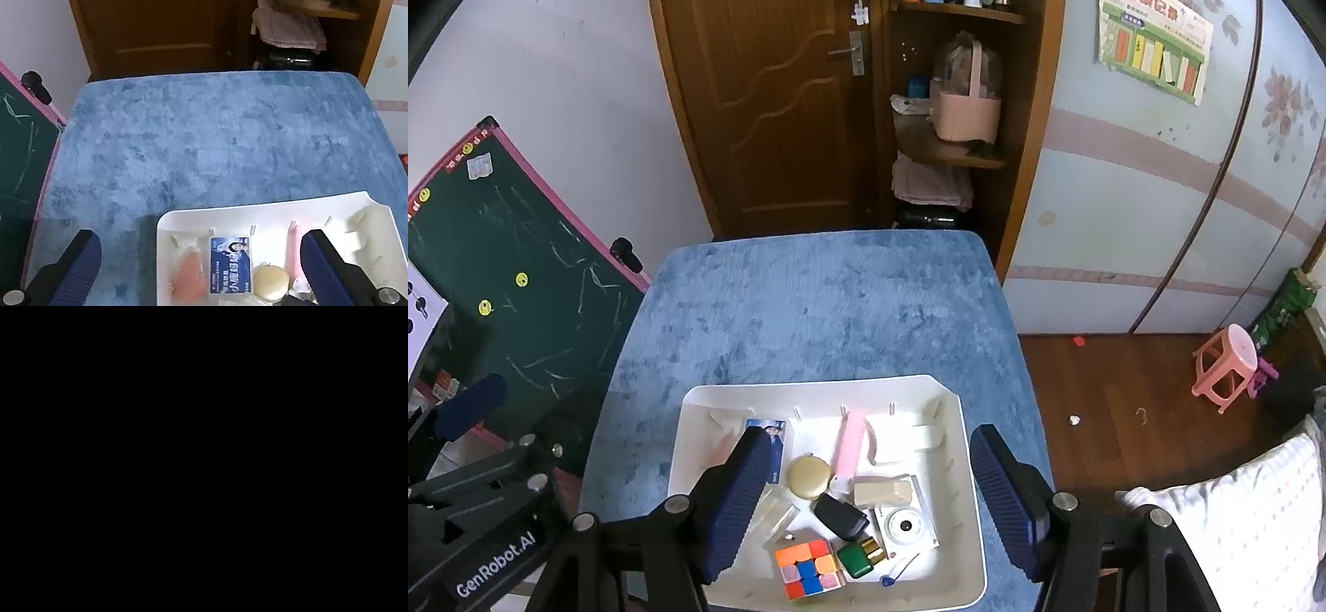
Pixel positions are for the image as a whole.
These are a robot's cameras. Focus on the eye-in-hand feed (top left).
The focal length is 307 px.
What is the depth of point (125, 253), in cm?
41.3
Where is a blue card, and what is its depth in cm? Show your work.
Location: (230, 264)
Opposite edges: (209, 265), (250, 265)
Span in the image = 250 − 209 = 41 px
Physical span ≈ 5.1 cm
Depth = focal length × physical span / span in the image = 307 × 5.1 / 41 = 38.2 cm
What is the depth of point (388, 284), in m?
0.319
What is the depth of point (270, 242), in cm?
41.0
